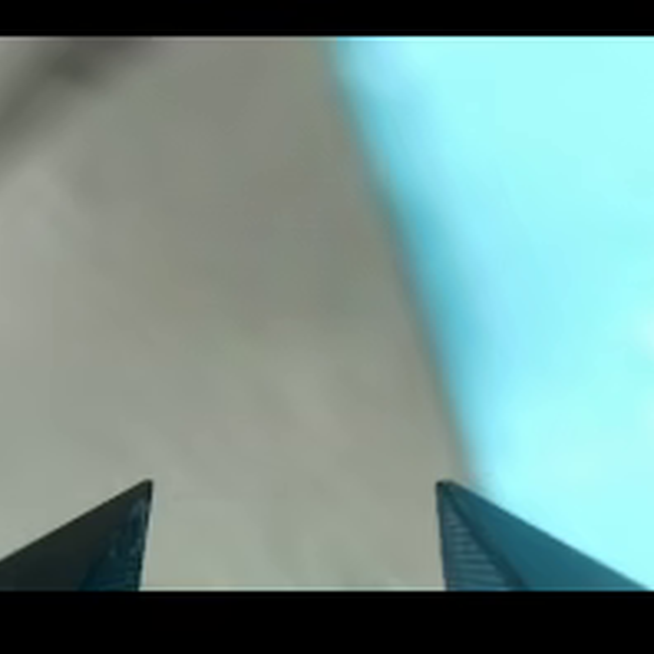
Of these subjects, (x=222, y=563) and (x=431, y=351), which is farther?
(x=222, y=563)

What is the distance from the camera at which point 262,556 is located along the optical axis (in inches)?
11.10

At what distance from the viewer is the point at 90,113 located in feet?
0.81

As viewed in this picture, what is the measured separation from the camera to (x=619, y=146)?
0.17m

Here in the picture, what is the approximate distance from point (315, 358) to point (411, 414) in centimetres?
3.4

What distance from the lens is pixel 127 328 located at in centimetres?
27.7

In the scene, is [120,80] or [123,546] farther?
[120,80]

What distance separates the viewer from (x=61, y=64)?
0.25 m

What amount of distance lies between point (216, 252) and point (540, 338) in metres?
0.10

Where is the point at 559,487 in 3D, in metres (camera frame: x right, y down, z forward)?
(0.062, 0.043, 0.203)

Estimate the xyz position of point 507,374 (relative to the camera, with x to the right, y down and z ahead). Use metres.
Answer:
(0.047, 0.013, 0.199)

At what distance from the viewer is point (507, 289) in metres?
0.19

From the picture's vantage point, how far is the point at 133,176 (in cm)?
24.8

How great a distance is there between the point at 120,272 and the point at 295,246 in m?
0.08

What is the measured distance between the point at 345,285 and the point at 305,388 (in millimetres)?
40

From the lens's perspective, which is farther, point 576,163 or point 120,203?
point 120,203

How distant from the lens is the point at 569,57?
0.542ft

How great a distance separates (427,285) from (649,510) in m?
0.08

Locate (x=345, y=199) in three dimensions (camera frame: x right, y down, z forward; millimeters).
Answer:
(5, -35, 207)

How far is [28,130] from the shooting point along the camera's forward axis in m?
0.27

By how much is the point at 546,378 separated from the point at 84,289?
0.17 metres
